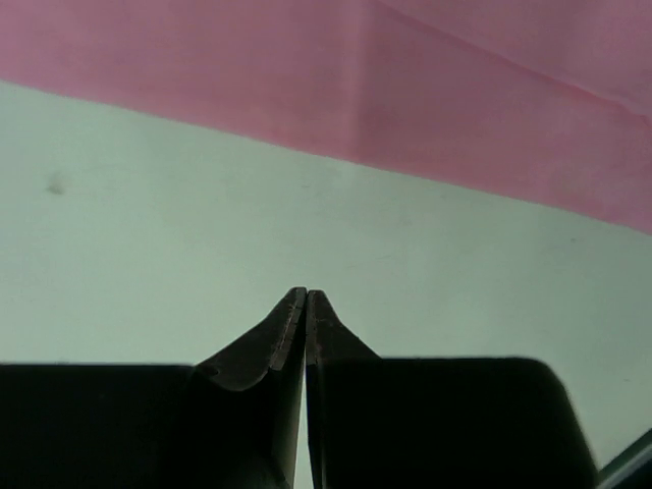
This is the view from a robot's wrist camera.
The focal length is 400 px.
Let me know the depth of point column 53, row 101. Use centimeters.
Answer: approx. 21 centimeters
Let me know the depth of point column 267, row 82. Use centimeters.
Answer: approx. 18 centimeters
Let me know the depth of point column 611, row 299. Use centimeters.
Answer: approx. 22 centimeters
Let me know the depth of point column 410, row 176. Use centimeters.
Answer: approx. 20 centimeters
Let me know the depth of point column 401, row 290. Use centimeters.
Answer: approx. 25 centimeters
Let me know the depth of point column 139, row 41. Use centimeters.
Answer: approx. 18 centimeters
